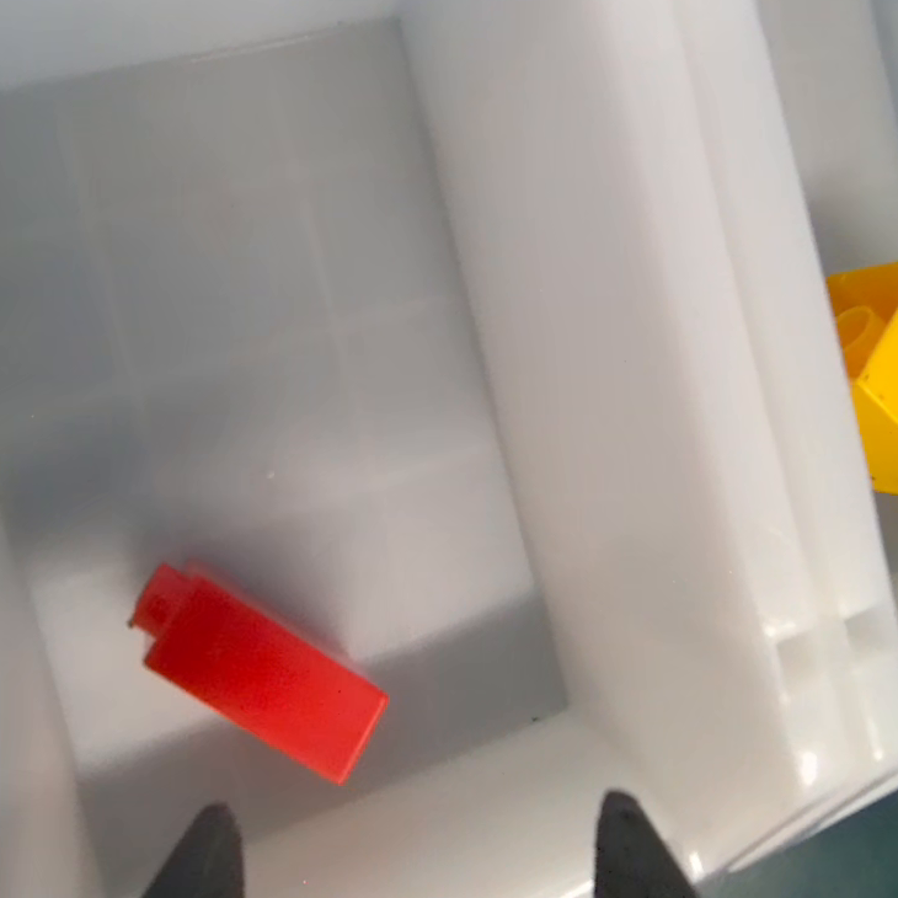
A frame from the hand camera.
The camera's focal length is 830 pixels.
Question: If x were measured leftward from the right edge, which of the red lego located at (225, 652) and the image centre would have the higher x, the centre or the object?
Answer: The object.

Question: Suppose the picture is shown in a mirror. Does the red lego located at (225, 652) then appear on the right?
Answer: Yes.

